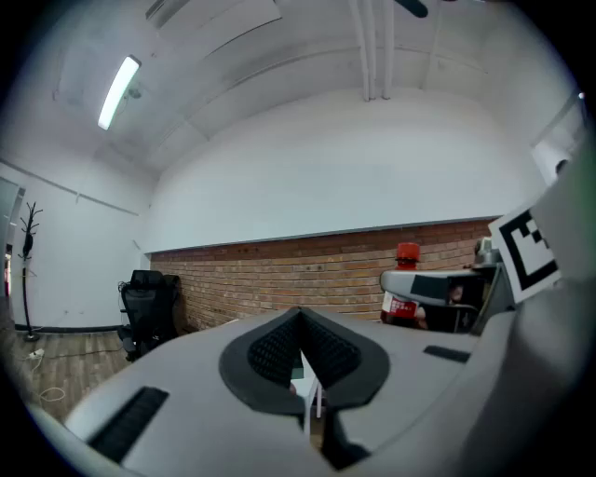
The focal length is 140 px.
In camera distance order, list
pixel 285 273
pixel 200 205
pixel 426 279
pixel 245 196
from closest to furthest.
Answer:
pixel 426 279 < pixel 285 273 < pixel 245 196 < pixel 200 205

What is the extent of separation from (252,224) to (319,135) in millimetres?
970

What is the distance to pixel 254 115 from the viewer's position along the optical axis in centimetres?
147.6

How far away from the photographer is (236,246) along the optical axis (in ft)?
4.20

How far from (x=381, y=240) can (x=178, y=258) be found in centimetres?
236.7

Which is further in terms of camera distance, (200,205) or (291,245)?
(200,205)

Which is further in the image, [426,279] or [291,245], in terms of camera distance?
[291,245]

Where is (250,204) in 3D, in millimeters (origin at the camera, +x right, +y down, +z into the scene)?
(-413, -289, 1147)

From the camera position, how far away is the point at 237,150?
1388 millimetres

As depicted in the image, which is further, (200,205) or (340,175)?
(200,205)

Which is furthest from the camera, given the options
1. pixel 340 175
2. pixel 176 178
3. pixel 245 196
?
pixel 176 178

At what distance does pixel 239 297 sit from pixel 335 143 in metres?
1.57

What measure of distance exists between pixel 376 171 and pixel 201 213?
1695mm

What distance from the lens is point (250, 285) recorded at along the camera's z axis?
3.789ft

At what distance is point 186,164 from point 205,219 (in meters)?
1.43

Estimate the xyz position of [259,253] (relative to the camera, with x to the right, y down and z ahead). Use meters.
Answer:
(-0.337, 0.135, 1.183)

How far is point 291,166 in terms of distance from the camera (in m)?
1.10

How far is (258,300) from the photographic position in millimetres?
1103

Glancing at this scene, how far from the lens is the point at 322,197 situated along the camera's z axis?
95.8 centimetres

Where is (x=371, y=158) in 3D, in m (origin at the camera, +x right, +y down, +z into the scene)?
(0.539, -0.591, 0.897)

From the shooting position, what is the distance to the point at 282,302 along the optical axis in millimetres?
1037

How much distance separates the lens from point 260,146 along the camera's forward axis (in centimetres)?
127.5

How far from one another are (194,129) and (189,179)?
83.7cm
